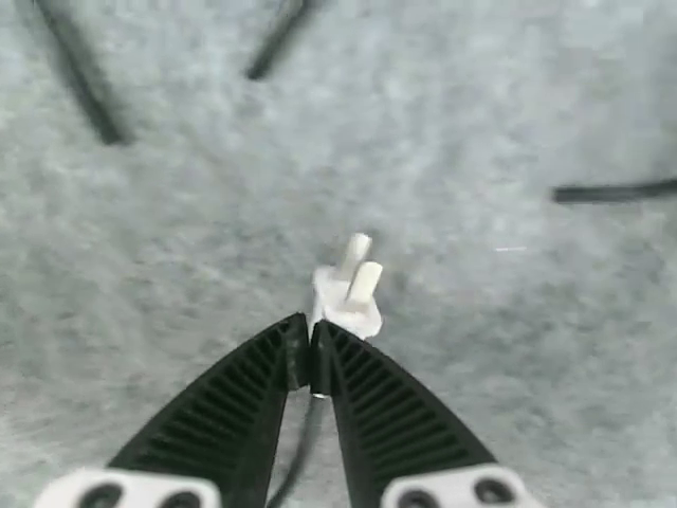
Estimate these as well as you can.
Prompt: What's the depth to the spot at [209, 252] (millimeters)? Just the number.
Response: 138

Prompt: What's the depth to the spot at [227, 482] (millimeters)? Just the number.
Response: 80

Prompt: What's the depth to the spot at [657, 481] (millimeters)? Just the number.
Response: 177

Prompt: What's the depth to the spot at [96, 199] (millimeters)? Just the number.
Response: 131

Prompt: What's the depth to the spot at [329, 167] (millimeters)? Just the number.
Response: 126

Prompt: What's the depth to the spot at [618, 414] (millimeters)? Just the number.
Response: 162

